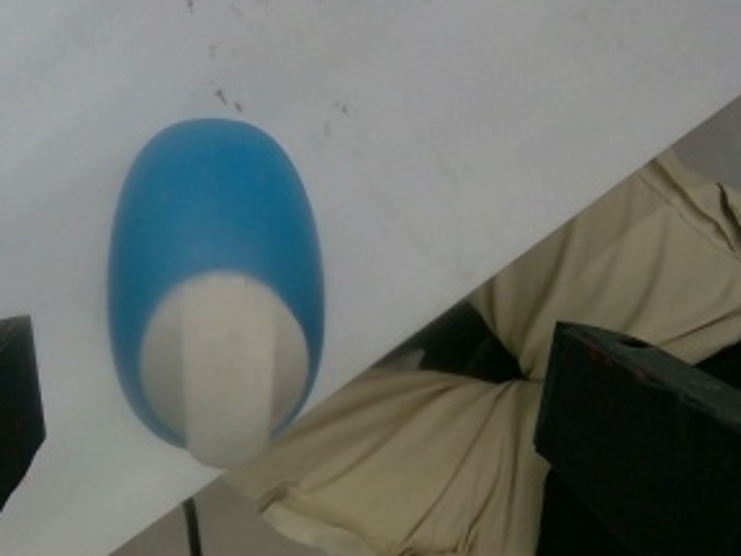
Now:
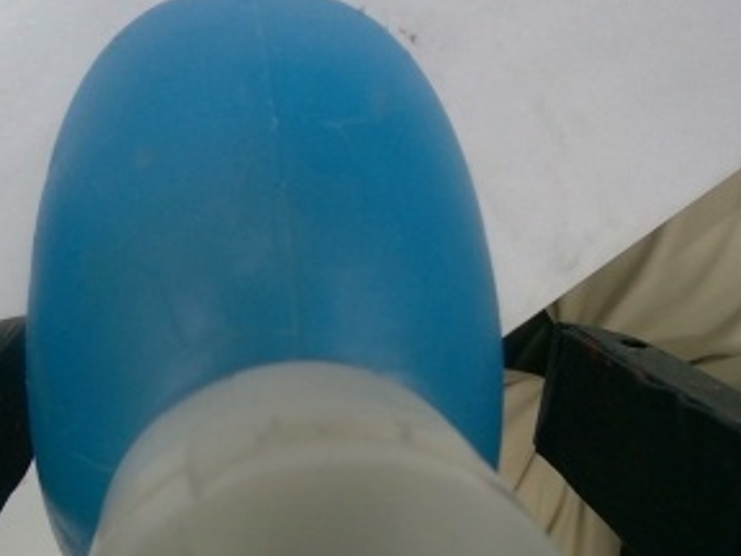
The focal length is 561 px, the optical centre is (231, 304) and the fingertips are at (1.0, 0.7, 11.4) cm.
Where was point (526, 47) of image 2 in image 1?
[426, 117]
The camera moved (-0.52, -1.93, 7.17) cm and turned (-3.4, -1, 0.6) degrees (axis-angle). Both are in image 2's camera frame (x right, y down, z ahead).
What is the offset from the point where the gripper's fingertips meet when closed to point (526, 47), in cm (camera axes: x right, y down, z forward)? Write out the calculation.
Same point in image 1: (426, 117)
Lens distortion: small
With the camera's turn undone = (426, 117) rotated by (3.4, 1, -0.6) degrees = (439, 76)
Disparity in x = 439 - 526 = -87 px
Pixels from centre = 439 - 231 = 208 px
Depth = (focal length * move right - pixels from centre * move ahead) / disparity = (561 * (-0.52) - 208 * 7.17) / (-87) = (-291.72 - 1491.36) / (-87) = -1783.08 / (-87) = 20.5 cm
Right of the camera ~ 10.9 cm
Down from the camera ~ -9.5 cm
From the fingertips = (right, down, depth) - fingertips = (10.9, -9.5, 20.5) - (1.0, 0.7, 11.4) = (9.9, -10.2, 9.1) cm
Between the fingers? no
